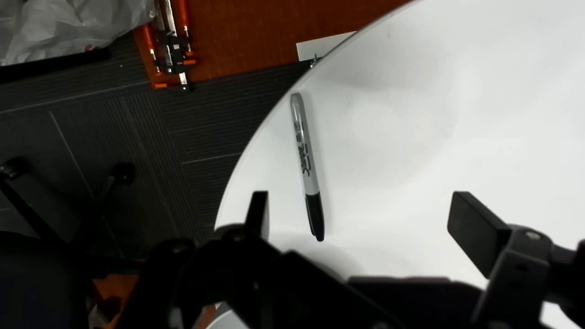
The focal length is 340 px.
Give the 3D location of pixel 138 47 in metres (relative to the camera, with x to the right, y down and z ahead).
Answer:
(-0.444, -0.335, 0.949)

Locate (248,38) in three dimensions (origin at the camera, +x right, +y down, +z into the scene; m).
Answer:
(-0.131, -0.354, 0.929)

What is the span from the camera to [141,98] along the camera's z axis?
3.333 feet

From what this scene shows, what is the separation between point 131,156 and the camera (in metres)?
1.10

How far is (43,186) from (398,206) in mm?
1297

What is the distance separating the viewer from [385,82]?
10.48 inches

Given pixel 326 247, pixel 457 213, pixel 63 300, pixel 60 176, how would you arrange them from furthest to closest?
pixel 60 176
pixel 63 300
pixel 326 247
pixel 457 213

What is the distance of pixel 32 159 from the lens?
112.9cm

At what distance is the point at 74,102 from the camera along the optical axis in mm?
1033

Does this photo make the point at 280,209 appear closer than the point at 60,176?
Yes

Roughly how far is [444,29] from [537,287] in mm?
214

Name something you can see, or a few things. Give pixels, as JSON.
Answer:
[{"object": "bowl", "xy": [227, 321]}]

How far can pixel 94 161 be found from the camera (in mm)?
1119

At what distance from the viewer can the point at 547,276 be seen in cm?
8.8

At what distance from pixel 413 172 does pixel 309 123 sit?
10.2 centimetres

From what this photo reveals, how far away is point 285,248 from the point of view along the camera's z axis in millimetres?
336

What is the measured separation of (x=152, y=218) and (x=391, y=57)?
1.14 meters

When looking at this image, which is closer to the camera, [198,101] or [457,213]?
[457,213]
